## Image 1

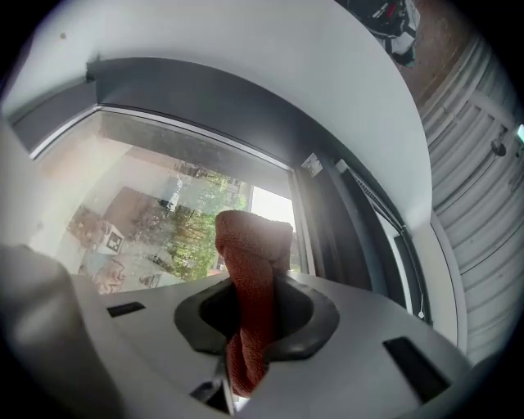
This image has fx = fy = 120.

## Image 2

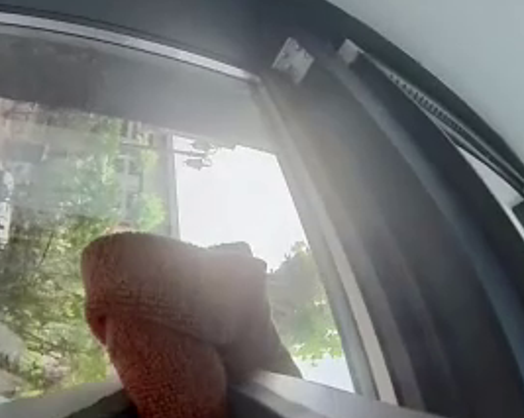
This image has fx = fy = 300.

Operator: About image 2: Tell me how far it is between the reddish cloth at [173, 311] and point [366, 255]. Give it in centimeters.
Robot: 16.6 centimetres
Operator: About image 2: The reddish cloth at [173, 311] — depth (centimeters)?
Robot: 7.9 centimetres
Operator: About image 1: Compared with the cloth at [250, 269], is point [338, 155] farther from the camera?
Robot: Yes
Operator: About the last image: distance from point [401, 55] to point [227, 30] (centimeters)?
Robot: 29.0 centimetres
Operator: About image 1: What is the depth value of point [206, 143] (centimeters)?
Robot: 24.8 centimetres
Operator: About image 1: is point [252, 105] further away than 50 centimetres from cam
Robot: No
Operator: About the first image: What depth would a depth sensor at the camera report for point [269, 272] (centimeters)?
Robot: 8.0 centimetres
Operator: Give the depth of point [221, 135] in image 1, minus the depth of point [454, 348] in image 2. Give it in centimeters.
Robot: 8.1 centimetres
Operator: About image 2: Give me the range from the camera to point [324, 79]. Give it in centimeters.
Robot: 31.6 centimetres
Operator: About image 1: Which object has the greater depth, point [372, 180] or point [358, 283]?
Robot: Point [372, 180]
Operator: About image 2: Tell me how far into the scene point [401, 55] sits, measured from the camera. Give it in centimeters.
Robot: 44.0 centimetres
